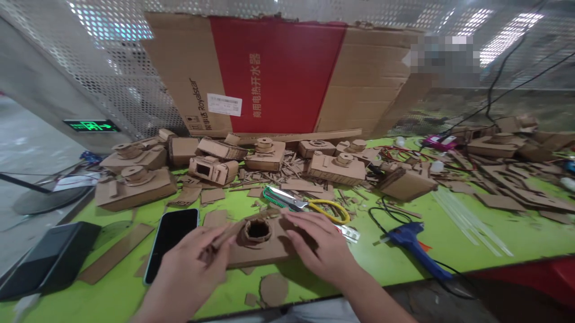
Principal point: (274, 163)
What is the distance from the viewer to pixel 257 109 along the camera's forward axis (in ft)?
1.51

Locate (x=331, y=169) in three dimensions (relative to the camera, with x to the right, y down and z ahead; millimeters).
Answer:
(167, 23, 423)

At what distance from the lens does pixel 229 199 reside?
0.39 meters

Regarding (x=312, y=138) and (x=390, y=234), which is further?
(x=312, y=138)

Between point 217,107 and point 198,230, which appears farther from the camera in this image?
point 217,107

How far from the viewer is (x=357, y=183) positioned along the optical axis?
0.42 meters

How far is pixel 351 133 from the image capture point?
1.802ft

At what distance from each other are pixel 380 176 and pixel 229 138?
21.02 inches

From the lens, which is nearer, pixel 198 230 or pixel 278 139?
pixel 198 230

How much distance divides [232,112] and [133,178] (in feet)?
1.17

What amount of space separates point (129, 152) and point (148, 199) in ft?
0.57

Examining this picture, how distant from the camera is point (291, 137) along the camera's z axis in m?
0.54

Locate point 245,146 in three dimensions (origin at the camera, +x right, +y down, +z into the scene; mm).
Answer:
(-110, -89, 573)

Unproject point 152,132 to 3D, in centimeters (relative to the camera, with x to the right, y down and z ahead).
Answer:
(-44.9, -15.4, 53.9)

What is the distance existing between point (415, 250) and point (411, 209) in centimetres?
15.8

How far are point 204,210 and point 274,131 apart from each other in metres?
0.40

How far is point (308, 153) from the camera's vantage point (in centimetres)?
50.3

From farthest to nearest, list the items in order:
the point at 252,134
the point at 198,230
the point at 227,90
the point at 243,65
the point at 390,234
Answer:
the point at 252,134
the point at 227,90
the point at 243,65
the point at 390,234
the point at 198,230

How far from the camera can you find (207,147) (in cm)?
42.1

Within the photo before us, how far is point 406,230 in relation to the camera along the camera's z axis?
0.33m

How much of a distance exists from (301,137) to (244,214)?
0.39 metres

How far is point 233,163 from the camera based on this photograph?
0.40m

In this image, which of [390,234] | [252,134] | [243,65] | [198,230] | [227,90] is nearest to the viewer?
[198,230]
